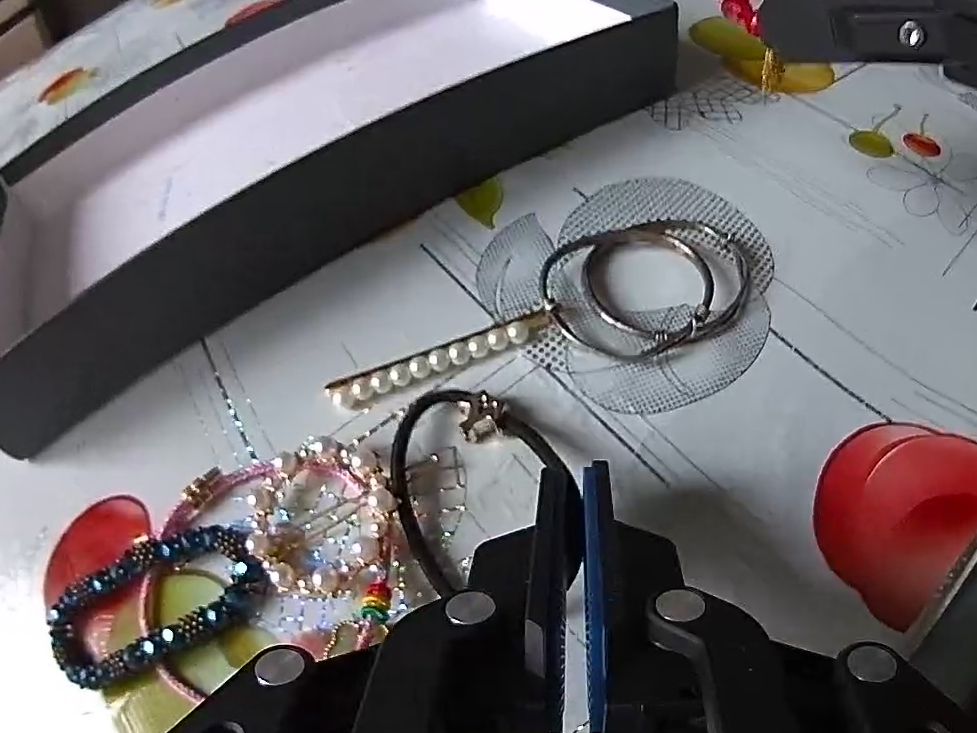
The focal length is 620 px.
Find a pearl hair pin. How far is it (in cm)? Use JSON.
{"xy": [518, 331], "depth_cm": 16.3}
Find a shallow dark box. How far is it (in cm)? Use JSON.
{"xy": [318, 124], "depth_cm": 24.0}
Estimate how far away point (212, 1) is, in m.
0.408
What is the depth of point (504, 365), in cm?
16.2
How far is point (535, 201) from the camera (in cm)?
20.3
